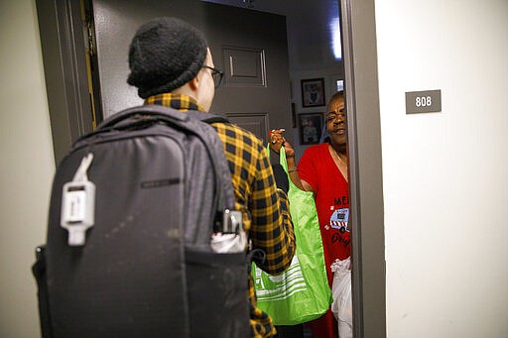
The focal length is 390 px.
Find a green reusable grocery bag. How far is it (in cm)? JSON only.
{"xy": [302, 273], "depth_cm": 142.0}
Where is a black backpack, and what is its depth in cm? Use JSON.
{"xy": [142, 232], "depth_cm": 69.4}
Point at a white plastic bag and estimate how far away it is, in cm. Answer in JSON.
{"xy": [342, 297], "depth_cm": 149.9}
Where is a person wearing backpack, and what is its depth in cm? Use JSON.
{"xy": [252, 171], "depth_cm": 83.7}
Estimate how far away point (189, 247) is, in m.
0.695
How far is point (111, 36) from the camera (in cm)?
135.3
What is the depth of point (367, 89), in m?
1.131
